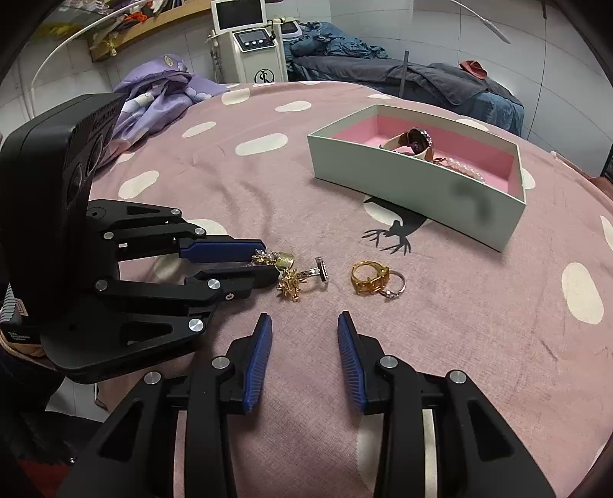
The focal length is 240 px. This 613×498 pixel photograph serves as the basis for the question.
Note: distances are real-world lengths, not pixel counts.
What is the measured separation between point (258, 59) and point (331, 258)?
1515 mm

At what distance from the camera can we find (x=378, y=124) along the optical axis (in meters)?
0.28

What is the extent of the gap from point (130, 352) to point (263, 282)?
0.09 meters

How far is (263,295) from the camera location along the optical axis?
147 millimetres

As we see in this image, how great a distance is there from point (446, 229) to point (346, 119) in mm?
166

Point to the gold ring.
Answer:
(370, 278)

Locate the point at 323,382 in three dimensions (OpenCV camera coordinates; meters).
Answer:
(0.008, 0.062, 0.105)

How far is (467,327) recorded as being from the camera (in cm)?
11.0

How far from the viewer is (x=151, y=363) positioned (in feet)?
0.26

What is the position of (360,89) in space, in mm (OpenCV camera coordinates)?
(130, -407, 449)

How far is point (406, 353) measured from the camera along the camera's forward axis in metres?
0.11

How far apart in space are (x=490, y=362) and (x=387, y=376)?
0.257ft

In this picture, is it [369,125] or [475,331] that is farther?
[369,125]

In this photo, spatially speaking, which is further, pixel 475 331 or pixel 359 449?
pixel 475 331

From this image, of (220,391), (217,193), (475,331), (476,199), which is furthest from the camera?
(217,193)

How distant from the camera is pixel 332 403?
0.10 meters

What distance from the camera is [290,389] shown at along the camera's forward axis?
0.10 metres

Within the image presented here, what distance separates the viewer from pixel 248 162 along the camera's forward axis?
10.18 inches
